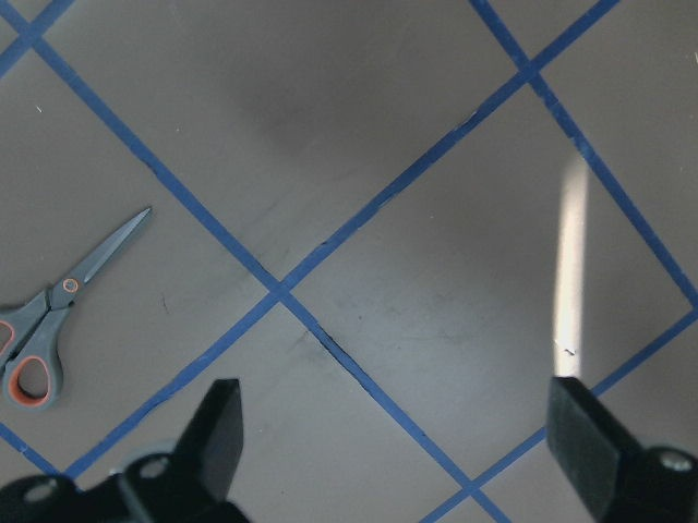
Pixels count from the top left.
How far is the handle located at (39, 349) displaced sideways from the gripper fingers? Left by 25.0 cm.
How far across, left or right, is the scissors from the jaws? Left by 25.1 cm.
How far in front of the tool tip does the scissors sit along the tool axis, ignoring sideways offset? About 20.0 cm.
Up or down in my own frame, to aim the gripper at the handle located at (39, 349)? Down.
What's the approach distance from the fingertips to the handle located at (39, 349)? About 19.9 cm.
